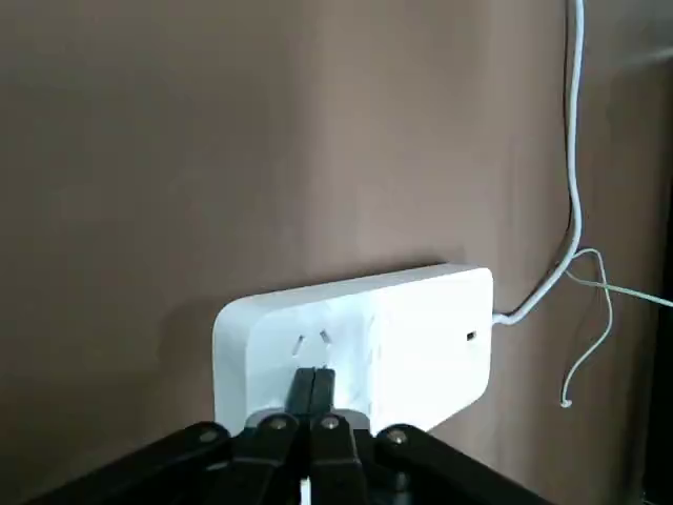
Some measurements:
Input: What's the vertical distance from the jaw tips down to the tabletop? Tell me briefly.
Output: The fingertips are 34 millimetres off the tabletop.
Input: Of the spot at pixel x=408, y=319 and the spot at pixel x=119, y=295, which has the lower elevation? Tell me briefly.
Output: The one that's lower is the spot at pixel x=119, y=295.
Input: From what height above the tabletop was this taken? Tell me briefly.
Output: The camera is 146 millimetres above the tabletop.
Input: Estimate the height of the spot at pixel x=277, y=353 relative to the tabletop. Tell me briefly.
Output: The spot at pixel x=277, y=353 is 25 millimetres above the tabletop.
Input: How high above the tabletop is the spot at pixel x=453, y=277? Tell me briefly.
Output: Measured up from the tabletop, the spot at pixel x=453, y=277 is at 26 millimetres.
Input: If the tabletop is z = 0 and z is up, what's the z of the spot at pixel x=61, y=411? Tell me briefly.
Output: Relative to the tabletop, the height of the spot at pixel x=61, y=411 is 0 millimetres.
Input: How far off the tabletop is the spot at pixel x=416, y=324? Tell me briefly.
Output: The spot at pixel x=416, y=324 is 27 millimetres above the tabletop.
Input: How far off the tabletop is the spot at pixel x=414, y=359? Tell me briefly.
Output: Measured up from the tabletop, the spot at pixel x=414, y=359 is at 27 millimetres.
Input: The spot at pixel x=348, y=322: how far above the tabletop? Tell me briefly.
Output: The spot at pixel x=348, y=322 is 26 millimetres above the tabletop.
